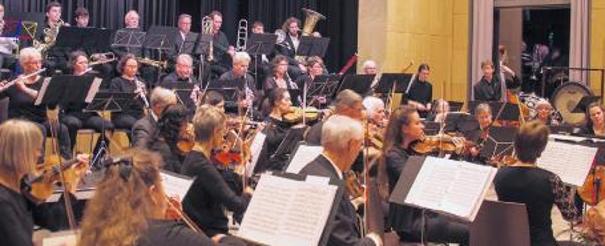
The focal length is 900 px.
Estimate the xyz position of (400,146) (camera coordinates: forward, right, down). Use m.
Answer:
(5.41, 0.59, 0.14)

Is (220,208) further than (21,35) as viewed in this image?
No

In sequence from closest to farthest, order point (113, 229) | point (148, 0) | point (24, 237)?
1. point (113, 229)
2. point (24, 237)
3. point (148, 0)

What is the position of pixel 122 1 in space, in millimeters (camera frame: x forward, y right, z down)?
(14893, -2994, -2018)

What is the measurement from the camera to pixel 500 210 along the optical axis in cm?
444

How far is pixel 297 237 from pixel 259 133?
9.05 ft

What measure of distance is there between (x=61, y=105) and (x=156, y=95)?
247 centimetres

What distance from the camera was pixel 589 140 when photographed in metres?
6.61

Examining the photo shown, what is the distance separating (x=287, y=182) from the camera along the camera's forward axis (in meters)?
3.46

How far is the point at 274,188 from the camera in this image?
3484 mm

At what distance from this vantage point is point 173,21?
1593 centimetres

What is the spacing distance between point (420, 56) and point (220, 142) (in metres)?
9.26

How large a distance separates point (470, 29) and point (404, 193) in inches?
387

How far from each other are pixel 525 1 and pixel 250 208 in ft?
35.4

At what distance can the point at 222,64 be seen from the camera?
12.4 metres

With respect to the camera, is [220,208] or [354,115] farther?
[354,115]

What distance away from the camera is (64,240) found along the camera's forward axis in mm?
3364

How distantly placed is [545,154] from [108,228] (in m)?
3.66

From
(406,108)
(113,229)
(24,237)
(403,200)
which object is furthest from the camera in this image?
(406,108)

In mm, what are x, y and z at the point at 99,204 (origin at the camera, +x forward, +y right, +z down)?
(2843, -650, 259)

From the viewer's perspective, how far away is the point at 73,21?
14.1 meters

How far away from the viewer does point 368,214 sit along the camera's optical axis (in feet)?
15.3

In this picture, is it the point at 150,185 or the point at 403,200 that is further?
the point at 403,200
